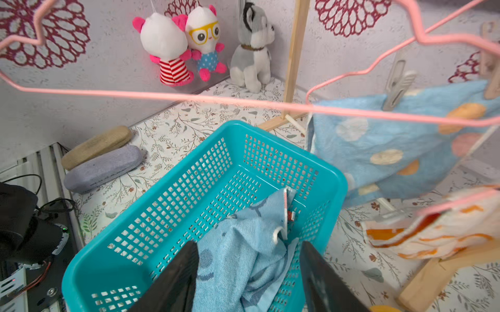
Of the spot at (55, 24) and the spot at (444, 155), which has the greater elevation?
The spot at (55, 24).
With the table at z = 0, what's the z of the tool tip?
25.2 cm.
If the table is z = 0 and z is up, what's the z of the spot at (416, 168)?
9.4 cm.
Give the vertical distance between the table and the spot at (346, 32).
17.8 cm.
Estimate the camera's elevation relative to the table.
35.7 cm.
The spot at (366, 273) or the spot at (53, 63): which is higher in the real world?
The spot at (53, 63).
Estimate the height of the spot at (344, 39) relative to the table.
16.0 cm.
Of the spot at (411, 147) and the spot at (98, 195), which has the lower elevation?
The spot at (98, 195).
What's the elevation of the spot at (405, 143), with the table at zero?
15.7 cm.
